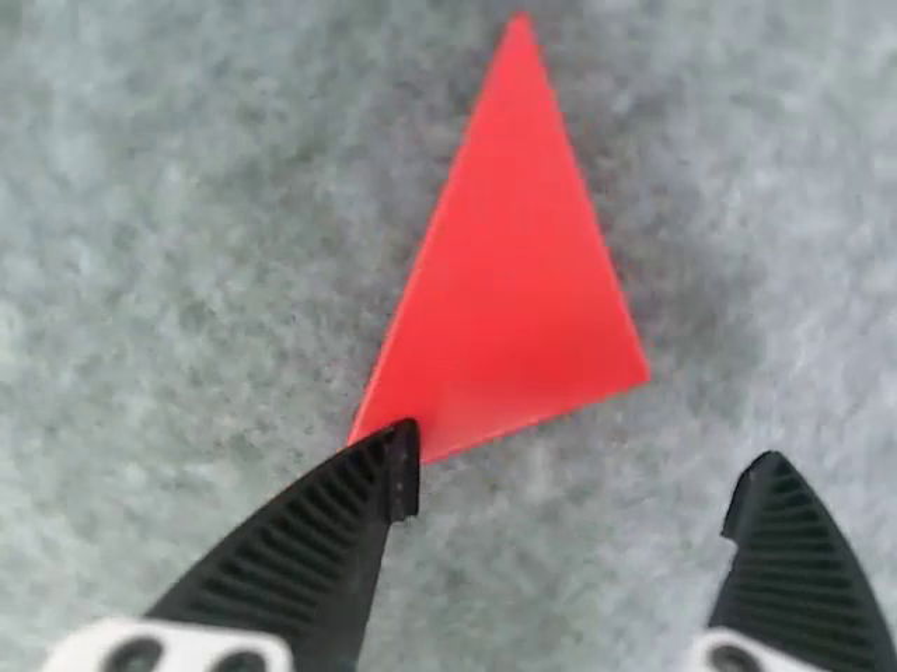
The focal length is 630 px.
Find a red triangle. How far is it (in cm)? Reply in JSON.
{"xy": [512, 332], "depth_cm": 11.6}
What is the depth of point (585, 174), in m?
0.114
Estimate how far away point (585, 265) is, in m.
0.112
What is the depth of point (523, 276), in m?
0.113
